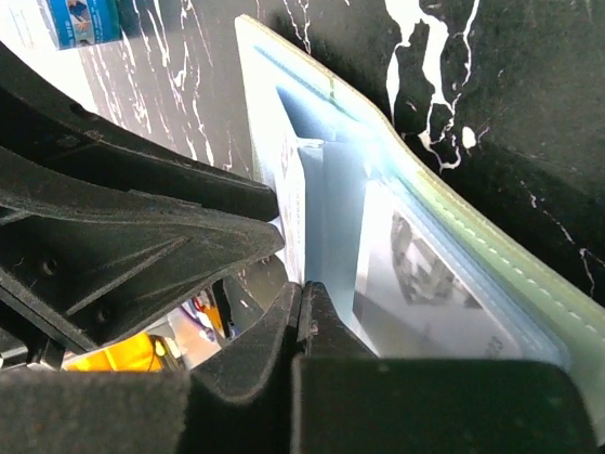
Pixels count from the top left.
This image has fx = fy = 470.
**Determine the additional camera distance of the point at [37, 203] over the point at [457, 208]. Use meters. Just the number.**
0.036

**Report the depth value at the point at [342, 271]. Use meters. Just the number.**
0.144

**Is it the point at [544, 53] or the point at [64, 89] that's farther from the camera?**
point at [64, 89]

**Find the depth of the point at [441, 336]. Use meters. Just the number.**
0.103

**Tell me the distance from the camera to the point at [555, 263]. Use meters. Just the number.**
0.096

